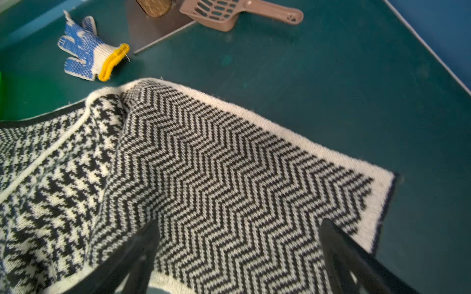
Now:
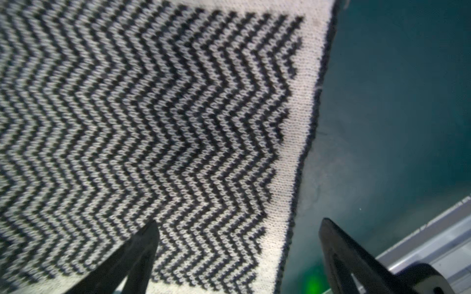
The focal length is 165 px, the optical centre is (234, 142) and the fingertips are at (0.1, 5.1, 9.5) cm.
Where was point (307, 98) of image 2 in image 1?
[371, 227]
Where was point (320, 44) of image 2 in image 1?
[383, 197]
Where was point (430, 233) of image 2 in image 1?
out of view
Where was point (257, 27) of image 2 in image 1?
[344, 174]
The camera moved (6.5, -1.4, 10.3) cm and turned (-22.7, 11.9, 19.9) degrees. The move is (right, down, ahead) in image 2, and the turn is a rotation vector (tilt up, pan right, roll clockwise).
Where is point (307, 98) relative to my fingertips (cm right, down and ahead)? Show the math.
Same point in image 1: (371, 227)
Lens distortion: small, but non-square pixels can throw off triangulation
Estimated depth: about 11.6 cm
Right of the camera: about 5.1 cm
Down from the camera: about -2.8 cm
From the fingertips = (right, down, depth) - fingertips = (5.1, -2.8, 11.6) - (0.1, 5.1, 9.5) = (5.0, -7.9, 2.1) cm
Would the fingertips close on that exact spot? no
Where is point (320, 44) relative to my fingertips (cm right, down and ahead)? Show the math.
Same point in image 1: (383, 197)
Lens distortion: small, but non-square pixels can throw off triangulation
Estimated depth: about 11.0 cm
Right of the camera: about 5.7 cm
Down from the camera: about -6.1 cm
From the fingertips = (right, down, depth) - fingertips = (5.7, -6.1, 11.0) - (0.1, 5.1, 9.5) = (5.6, -11.2, 1.5) cm
Would the fingertips close on that exact spot? no
